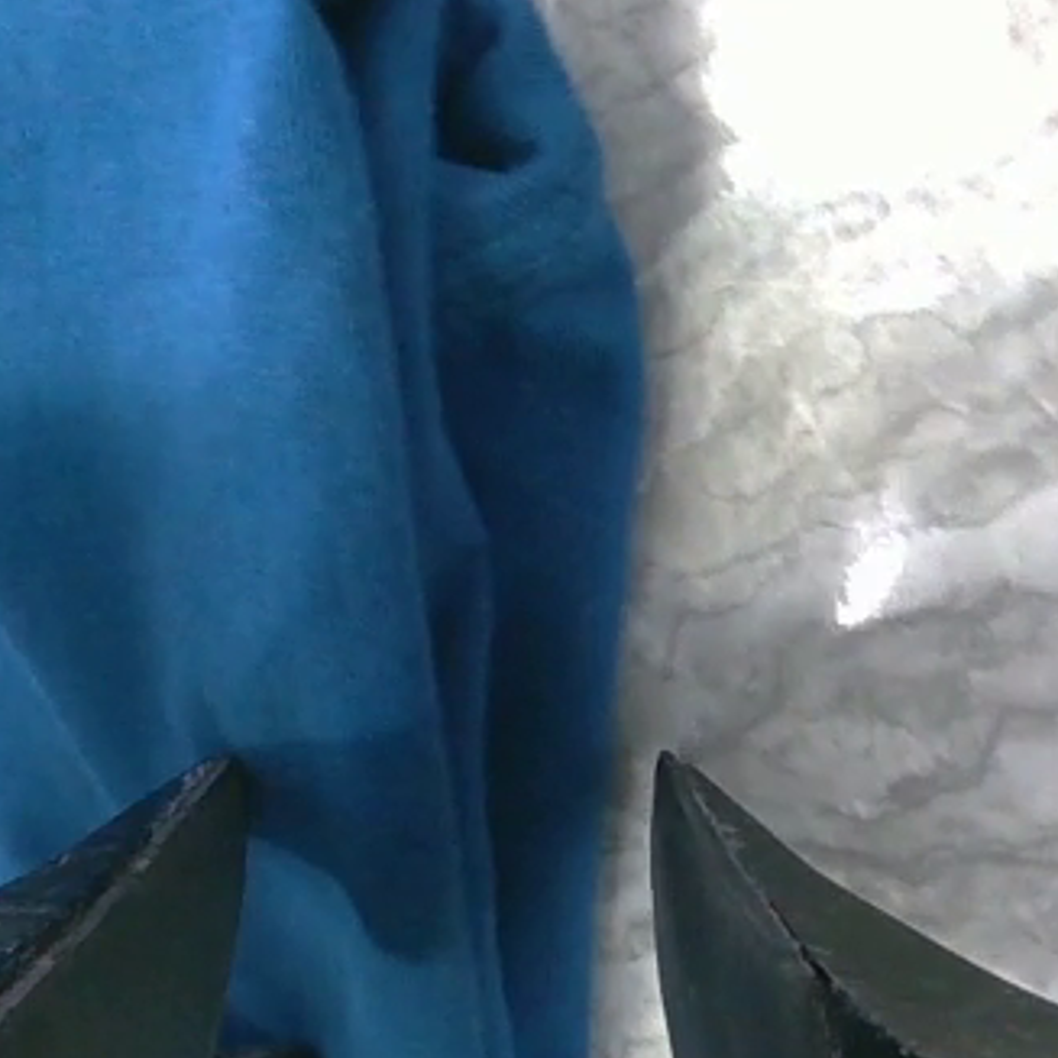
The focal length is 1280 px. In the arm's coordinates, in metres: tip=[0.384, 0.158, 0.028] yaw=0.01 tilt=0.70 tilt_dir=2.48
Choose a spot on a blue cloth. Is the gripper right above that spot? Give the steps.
Blue cloth: at (33, 321)
Where the gripper would land: (443, 795)
Gap right in the picture ≈ -0.046 m
Gap up in the picture ≈ 0.051 m
Picture right, in the arm's axes = (cos(yaw), sin(yaw)) = (cos(0.01), sin(0.01)) = (1.000, 0.010)
Picture up, in the arm's axes = (-sin(yaw), cos(yaw)) = (-0.010, 1.000)
Move = gap right × picture right + gap up × picture up = -0.046 × (1.000, 0.010) + 0.051 × (-0.010, 1.000) = (-0.047, 0.051) m
New position = tip + move = (0.384, 0.158) + (-0.047, 0.051) = (0.337, 0.209) m
Length of the move = √((-0.047)² + 0.051²) = 0.069 m
Lined up (within 0.02 m)? 0.069 ≥ 0.02, so no
